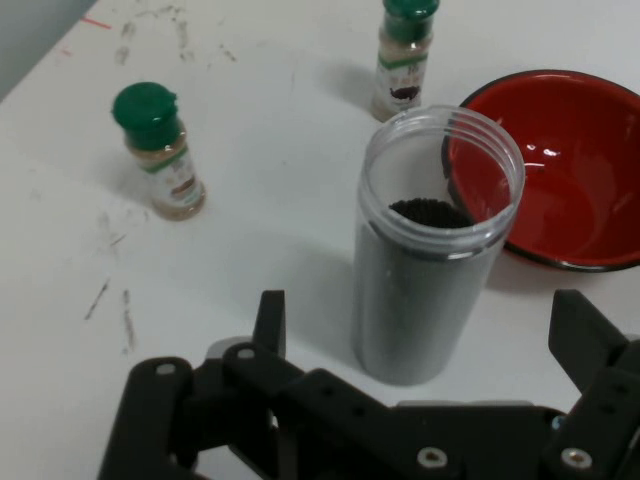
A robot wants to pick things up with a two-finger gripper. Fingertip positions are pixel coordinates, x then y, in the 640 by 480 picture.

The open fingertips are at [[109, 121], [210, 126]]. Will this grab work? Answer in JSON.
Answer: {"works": true}

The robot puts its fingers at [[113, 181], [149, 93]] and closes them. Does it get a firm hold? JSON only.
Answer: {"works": true}

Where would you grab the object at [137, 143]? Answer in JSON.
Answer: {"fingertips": [[108, 153], [202, 123]]}

